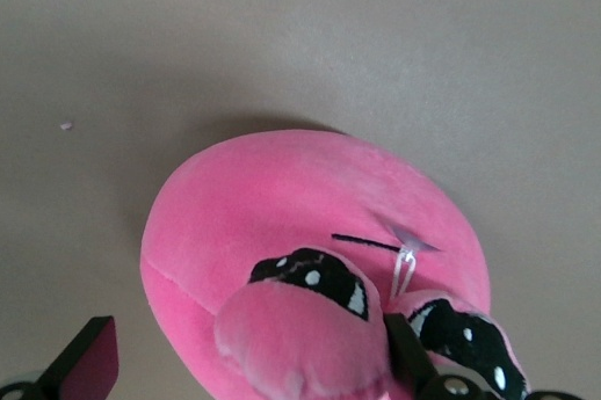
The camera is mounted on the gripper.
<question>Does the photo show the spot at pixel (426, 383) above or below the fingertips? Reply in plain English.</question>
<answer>The spot at pixel (426, 383) appears below the fingertips in the photo.</answer>
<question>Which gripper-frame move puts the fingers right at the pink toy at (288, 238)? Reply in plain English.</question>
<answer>0.6 inches right, 0.6 inches up and 2.2 inches forward to get there.</answer>
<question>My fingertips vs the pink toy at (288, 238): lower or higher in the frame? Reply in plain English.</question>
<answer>In the frame, the fingertips appear lower than the pink toy at (288, 238).</answer>
